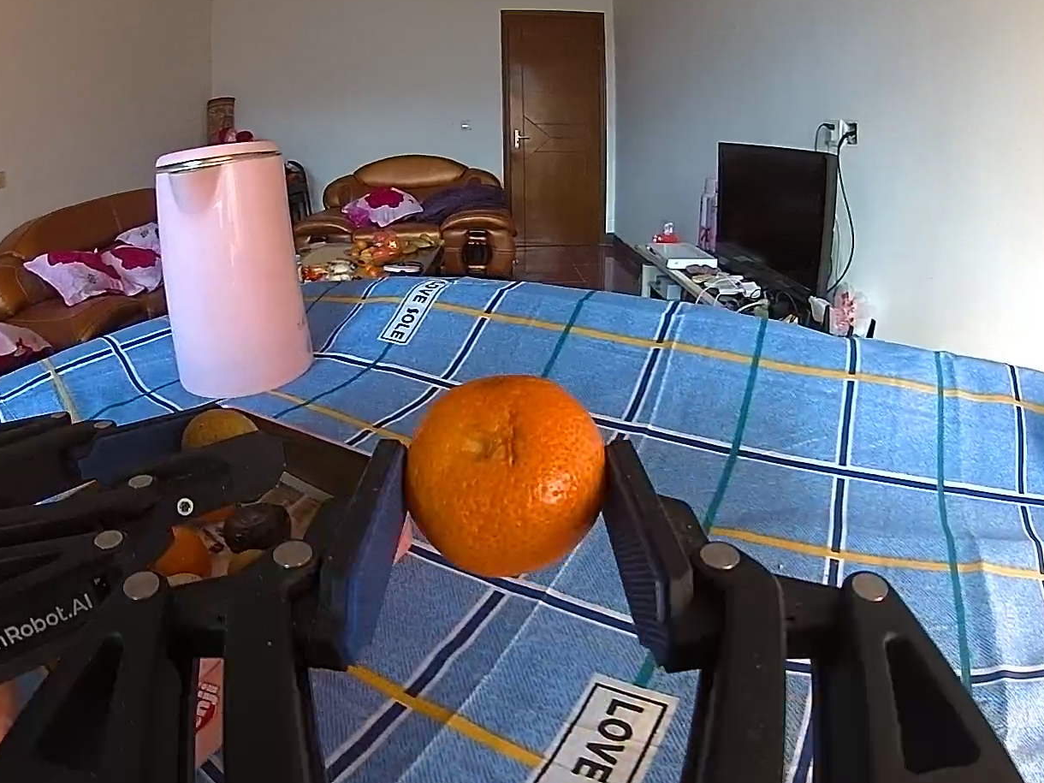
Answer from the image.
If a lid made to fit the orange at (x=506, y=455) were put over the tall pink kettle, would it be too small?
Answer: yes
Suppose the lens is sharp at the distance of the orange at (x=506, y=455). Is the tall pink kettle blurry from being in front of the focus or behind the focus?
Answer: behind the focus
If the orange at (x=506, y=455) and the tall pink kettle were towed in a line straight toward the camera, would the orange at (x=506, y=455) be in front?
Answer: yes
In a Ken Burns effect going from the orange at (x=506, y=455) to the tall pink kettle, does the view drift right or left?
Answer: left
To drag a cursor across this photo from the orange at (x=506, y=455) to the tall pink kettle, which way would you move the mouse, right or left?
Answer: left
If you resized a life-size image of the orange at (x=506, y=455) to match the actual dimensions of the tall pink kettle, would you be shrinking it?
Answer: no
